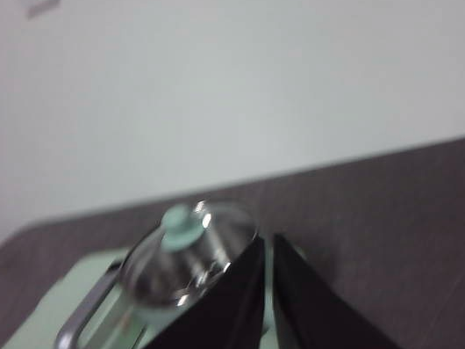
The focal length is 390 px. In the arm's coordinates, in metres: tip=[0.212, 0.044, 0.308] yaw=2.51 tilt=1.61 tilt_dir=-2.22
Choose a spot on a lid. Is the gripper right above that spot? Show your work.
Lid: at (188, 252)
Where the gripper would land: below the image
Offset right in the image ≈ -0.127 m
Offset up in the image ≈ 0.237 m
Image right, in the arm's axes = (cos(yaw), sin(yaw)) = (cos(2.51), sin(2.51)) = (-0.807, 0.590)
Image up, in the arm's axes = (-sin(yaw), cos(yaw)) = (-0.590, -0.807)
Move = offset right × image right + offset up × image up = -0.127 × (-0.807, 0.590) + 0.237 × (-0.590, -0.807) = (-0.037, -0.266) m
Target = tip + move = (0.212, 0.044) + (-0.037, -0.266) = (0.175, -0.222) m
Length of the move = √((-0.037)² + (-0.266)²) = 0.269 m
Lined up (within 0.02 m)? 0.269 ≥ 0.02, so no
